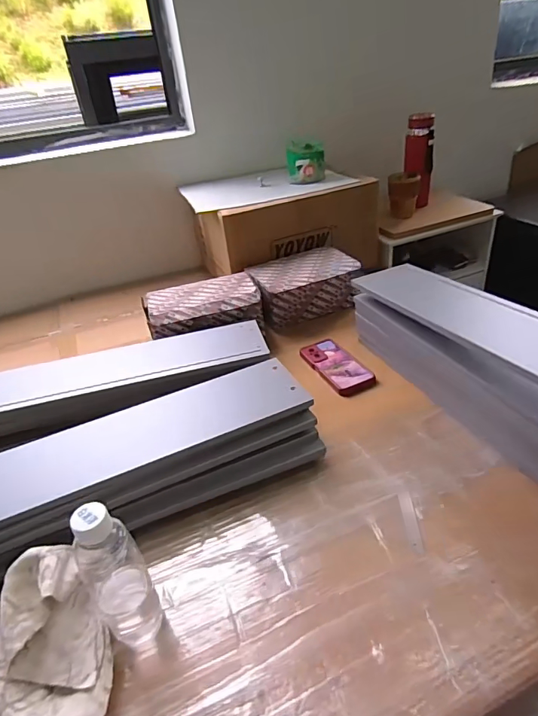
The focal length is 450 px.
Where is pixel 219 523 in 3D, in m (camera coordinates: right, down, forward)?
(-0.068, 0.231, 0.627)

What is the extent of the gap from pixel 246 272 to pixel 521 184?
53.01 inches

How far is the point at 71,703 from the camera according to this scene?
0.442 m

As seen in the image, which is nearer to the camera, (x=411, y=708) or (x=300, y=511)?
(x=411, y=708)

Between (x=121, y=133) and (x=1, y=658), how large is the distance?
126.3cm

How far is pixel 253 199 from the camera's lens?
3.714 ft

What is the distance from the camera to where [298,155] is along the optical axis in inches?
47.15

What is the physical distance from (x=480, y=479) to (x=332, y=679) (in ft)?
1.077

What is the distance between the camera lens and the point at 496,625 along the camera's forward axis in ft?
1.559

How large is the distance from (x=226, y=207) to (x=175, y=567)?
0.810m

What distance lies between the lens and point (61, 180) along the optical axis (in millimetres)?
1286

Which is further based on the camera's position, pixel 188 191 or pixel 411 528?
pixel 188 191

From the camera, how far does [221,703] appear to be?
0.440 m

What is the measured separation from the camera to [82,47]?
4.522ft

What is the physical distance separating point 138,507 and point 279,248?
742 mm

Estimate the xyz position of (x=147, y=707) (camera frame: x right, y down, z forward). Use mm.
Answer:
(-119, 344, 445)

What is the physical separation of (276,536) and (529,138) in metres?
1.799

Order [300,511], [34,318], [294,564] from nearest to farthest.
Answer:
[294,564]
[300,511]
[34,318]

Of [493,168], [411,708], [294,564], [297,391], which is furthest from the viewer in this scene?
[493,168]

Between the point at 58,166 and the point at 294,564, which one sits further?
the point at 58,166

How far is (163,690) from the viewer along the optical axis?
455mm

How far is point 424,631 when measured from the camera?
1.537 feet

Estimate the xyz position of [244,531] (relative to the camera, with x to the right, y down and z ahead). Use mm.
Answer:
(-32, 233, 602)
